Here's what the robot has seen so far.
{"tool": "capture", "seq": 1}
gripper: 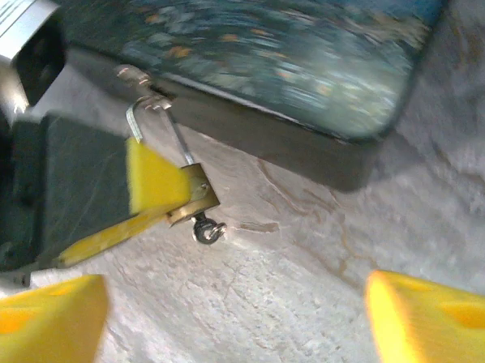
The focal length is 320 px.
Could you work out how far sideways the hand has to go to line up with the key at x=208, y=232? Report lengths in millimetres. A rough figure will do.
left: 15 mm

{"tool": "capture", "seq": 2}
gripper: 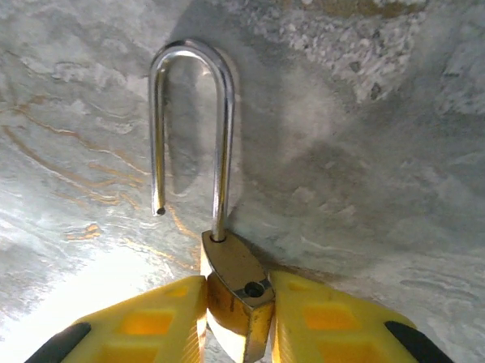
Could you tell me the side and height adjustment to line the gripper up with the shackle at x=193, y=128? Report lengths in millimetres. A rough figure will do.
left: 12 mm / up: 45 mm

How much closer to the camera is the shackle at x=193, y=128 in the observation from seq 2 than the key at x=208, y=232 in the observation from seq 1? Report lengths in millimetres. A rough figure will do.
81 mm

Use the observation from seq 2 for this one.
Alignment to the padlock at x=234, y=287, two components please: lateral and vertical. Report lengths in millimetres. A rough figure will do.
left: 1 mm / up: 9 mm

